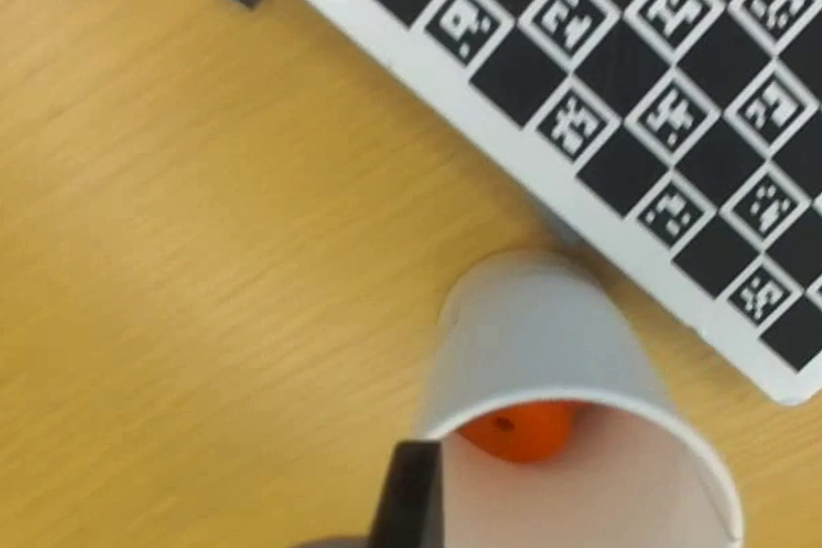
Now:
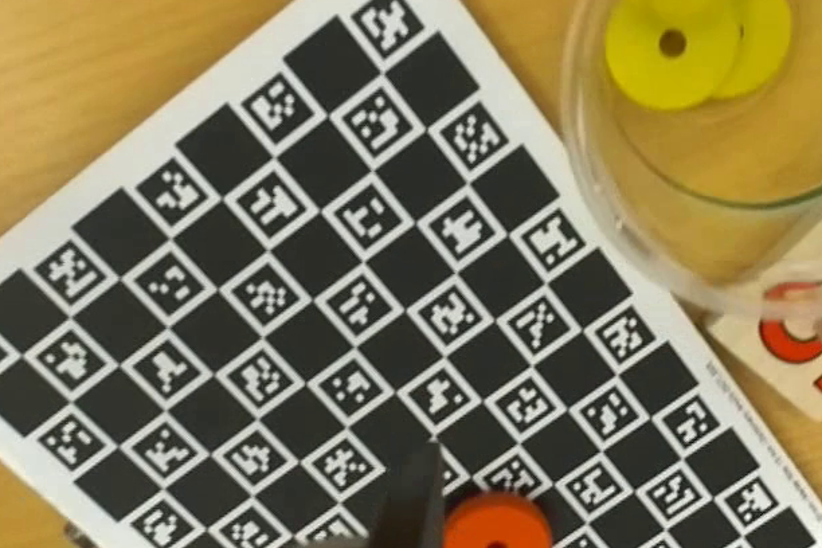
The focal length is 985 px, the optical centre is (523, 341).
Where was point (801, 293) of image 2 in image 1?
out of view
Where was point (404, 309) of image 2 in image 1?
out of view
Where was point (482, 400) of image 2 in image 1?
out of view
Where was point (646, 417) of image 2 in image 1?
out of view
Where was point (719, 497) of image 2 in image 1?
out of view
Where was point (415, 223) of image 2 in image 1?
out of view
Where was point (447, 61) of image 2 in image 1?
out of view
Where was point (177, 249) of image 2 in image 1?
out of view
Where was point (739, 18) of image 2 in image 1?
out of view
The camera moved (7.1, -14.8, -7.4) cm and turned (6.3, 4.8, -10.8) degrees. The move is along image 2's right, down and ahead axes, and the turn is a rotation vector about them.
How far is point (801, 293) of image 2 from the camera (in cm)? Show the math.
Same point in image 1: out of view, so can't triangulate
Depth by eye ≈ 30.7 cm
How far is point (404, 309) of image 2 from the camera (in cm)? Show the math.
Same point in image 1: out of view, so can't triangulate
Depth by eye ≈ 30.5 cm
